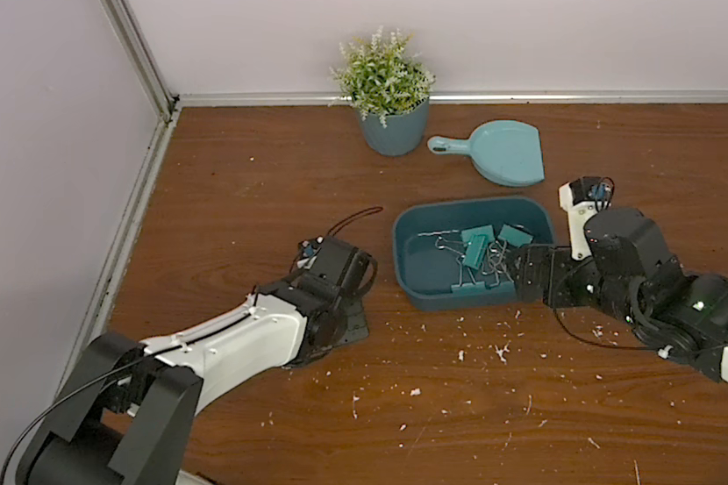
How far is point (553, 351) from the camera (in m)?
0.914
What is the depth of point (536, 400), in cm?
86.6
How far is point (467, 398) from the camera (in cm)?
87.1
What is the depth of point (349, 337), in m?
0.837
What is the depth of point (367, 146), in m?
1.156
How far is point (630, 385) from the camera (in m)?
0.881
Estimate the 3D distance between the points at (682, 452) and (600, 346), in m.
0.351
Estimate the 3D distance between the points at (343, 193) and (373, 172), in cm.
7.8
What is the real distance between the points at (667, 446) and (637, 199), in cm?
40.1
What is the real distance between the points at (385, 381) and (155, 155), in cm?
64.8
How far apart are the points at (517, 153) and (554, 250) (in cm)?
46.2
